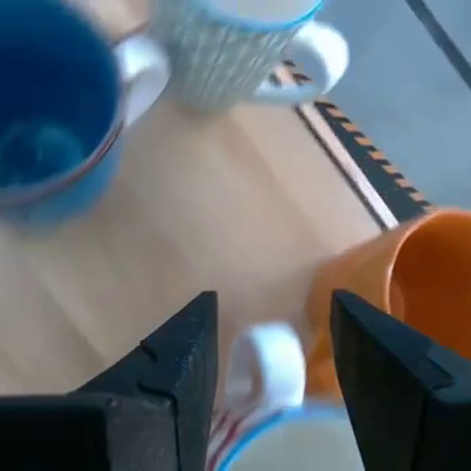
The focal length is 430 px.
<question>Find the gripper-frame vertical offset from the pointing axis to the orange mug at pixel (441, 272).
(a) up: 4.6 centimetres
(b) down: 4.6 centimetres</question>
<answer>b</answer>
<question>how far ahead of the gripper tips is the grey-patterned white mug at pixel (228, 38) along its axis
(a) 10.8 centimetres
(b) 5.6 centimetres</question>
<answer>a</answer>
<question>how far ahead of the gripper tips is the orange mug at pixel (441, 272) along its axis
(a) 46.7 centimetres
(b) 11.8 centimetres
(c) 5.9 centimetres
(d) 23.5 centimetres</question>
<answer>b</answer>
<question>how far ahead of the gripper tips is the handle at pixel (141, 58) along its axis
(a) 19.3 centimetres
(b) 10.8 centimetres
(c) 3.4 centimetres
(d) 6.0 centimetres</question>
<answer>b</answer>
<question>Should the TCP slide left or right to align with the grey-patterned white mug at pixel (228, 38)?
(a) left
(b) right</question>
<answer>a</answer>
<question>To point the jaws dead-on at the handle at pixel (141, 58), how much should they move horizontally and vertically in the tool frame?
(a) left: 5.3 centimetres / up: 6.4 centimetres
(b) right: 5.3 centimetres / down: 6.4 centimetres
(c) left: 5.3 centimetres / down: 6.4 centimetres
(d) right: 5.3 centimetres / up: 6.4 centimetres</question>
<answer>a</answer>
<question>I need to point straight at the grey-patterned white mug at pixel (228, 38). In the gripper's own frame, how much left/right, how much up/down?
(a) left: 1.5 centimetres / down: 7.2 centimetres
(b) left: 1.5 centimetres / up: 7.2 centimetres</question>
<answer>b</answer>
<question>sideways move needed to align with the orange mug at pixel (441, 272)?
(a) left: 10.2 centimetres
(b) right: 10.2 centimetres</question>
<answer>b</answer>
